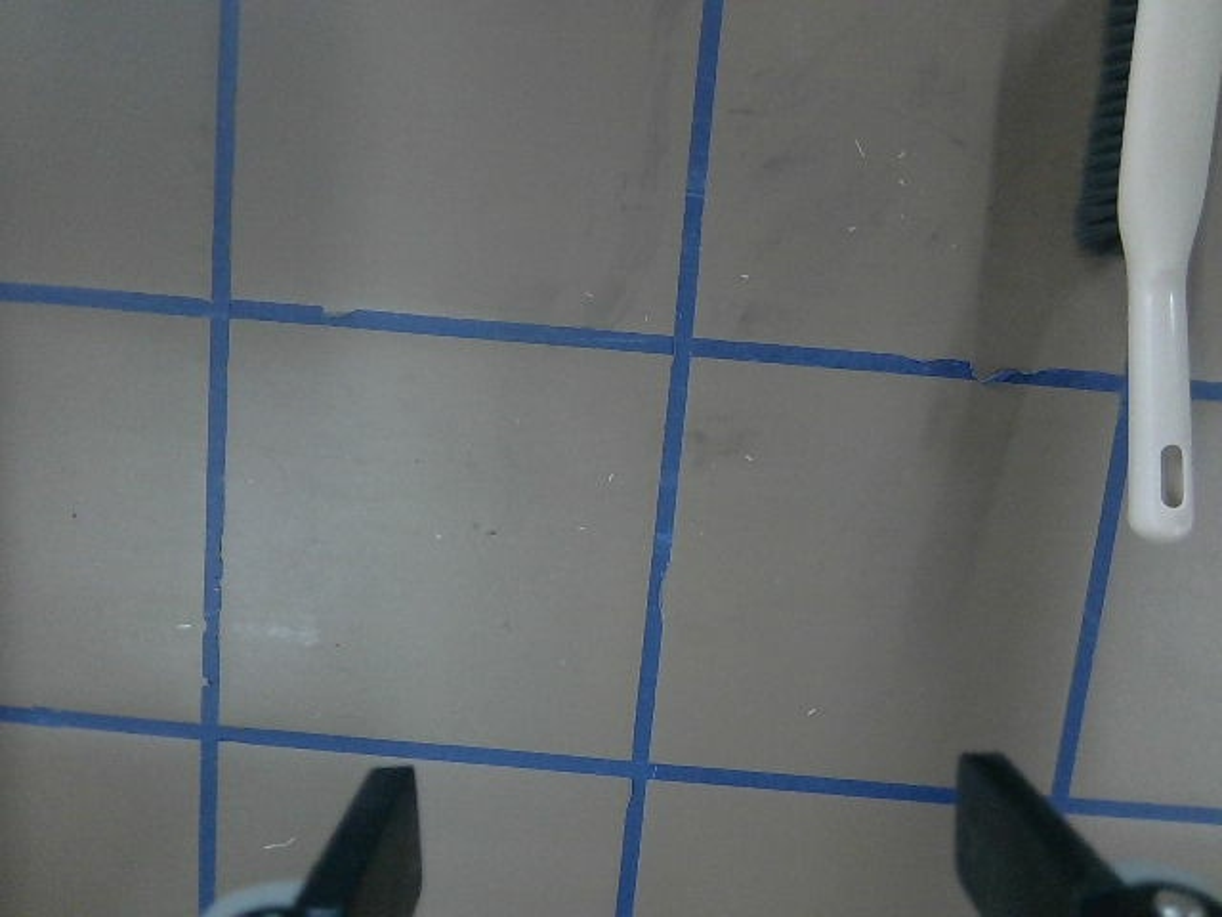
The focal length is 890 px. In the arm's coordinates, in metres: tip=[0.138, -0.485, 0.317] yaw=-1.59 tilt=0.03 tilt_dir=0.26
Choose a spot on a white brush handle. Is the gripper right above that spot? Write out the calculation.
White brush handle: at (1177, 42)
Going straight down, the gripper lands at: (646, 521)
Offset right in the image ≈ 0.234 m
Offset up in the image ≈ 0.219 m
Image right, in the arm's axes = (cos(yaw), sin(yaw)) = (cos(-1.59), sin(-1.59)) = (-0.019, -1.000)
Image up, in the arm's axes = (-sin(yaw), cos(yaw)) = (1.000, -0.019)
Move = offset right · image right + offset up · image up = 0.234 · (-0.019, -1.000) + 0.219 · (1.000, -0.019) = (0.215, -0.238) m
New position = tip + move = (0.138, -0.485) + (0.215, -0.238) = (0.353, -0.723) m
Length of the move = √(0.215² + (-0.238)²) = 0.321 m
Lined up (within 0.02 m)? 0.321 ≥ 0.02, so no
